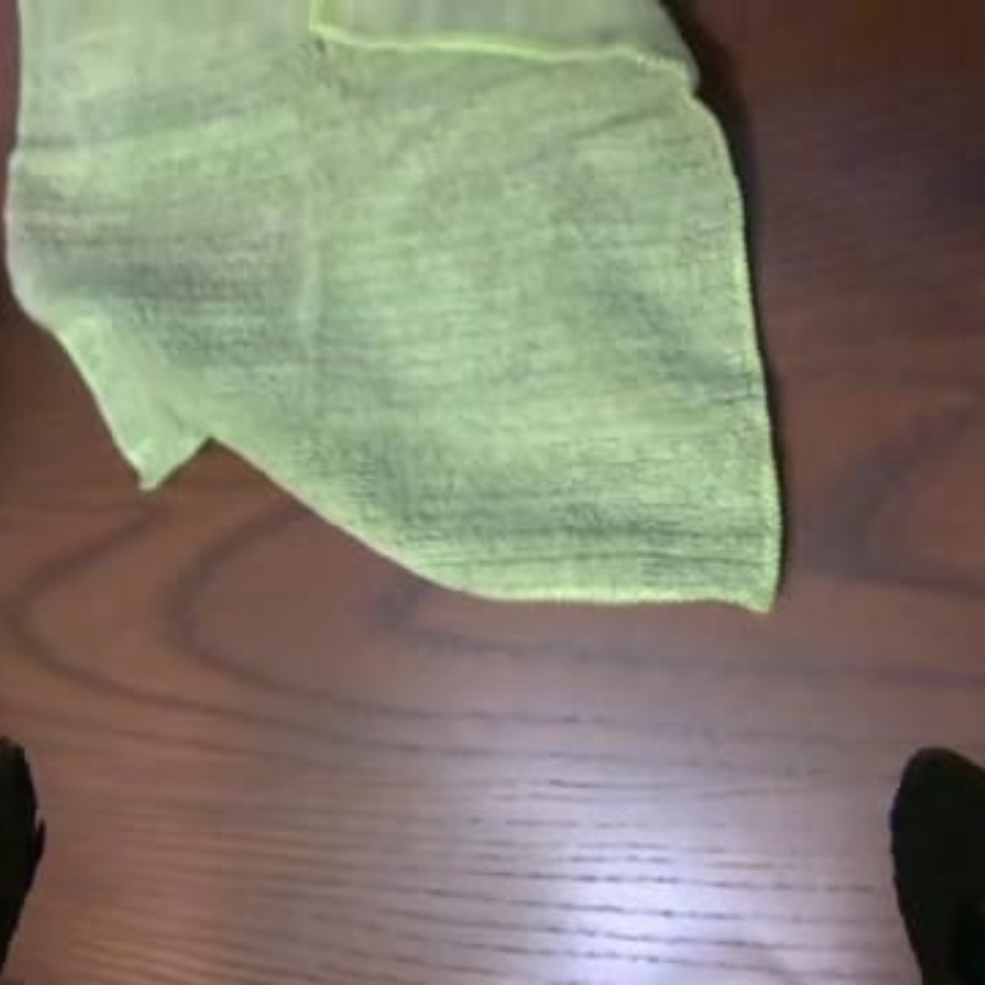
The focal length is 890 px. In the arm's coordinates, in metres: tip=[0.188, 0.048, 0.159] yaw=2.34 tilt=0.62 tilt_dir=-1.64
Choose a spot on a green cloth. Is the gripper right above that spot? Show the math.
Green cloth: at (381, 258)
Going straight down, the gripper lands at: (723, 625)
Error right in the picture ≈ -0.113 m
Error up in the picture ≈ 0.119 m
Picture right, in the arm's axes = (cos(yaw), sin(yaw)) = (cos(2.34), sin(2.34)) = (-0.696, 0.718)
Picture up, in the arm's axes = (-sin(yaw), cos(yaw)) = (-0.718, -0.696)
Move = error right * picture right + error up * picture up = -0.113 * (-0.696, 0.718) + 0.119 * (-0.718, -0.696) = (-0.007, -0.164) m
New position = tip + move = (0.188, 0.048) + (-0.007, -0.164) = (0.181, -0.116) m
Distance to move = sqrt((-0.007)^2 + (-0.164)^2) = 0.164 m
Lined up (within 0.02 m)? 0.164 >= 0.02, so no
